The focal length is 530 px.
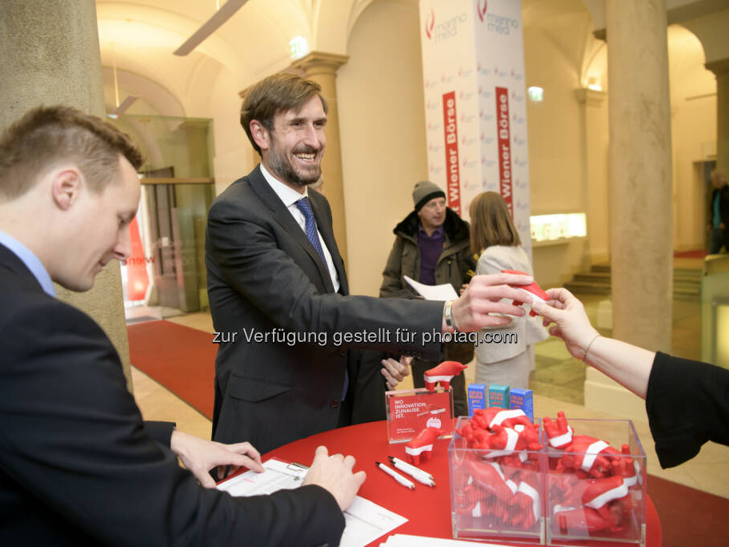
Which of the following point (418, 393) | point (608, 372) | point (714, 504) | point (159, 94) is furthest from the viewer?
point (159, 94)

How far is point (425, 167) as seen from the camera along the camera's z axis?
30.4 feet

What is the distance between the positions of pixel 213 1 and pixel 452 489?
9.69 metres

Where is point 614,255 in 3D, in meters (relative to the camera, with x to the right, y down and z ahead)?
(2.06, -0.14, 4.36)

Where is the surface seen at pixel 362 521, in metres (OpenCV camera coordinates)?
(-0.01, 0.58, 1.25)

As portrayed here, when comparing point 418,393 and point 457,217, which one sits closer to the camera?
point 418,393

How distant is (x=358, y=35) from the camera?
27.6 feet

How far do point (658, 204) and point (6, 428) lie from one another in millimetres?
4457

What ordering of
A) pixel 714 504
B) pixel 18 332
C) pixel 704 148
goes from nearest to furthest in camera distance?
pixel 18 332 → pixel 714 504 → pixel 704 148

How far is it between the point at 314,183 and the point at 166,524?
4.43 ft

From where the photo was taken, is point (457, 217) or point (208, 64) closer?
point (457, 217)

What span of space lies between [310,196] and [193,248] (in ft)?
32.5

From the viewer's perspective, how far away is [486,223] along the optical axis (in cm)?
355

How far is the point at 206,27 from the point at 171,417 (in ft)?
16.0

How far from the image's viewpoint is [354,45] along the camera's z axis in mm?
8394

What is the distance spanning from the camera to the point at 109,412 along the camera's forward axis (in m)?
0.78

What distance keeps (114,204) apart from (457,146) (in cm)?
468

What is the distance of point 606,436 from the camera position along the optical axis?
120 centimetres

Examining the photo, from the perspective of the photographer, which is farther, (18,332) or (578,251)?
(578,251)

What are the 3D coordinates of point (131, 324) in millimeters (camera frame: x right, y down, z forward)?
(-4605, 1013, 10646)

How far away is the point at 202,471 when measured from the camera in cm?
134

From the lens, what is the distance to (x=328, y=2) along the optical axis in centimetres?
771

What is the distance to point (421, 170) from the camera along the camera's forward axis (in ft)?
30.2
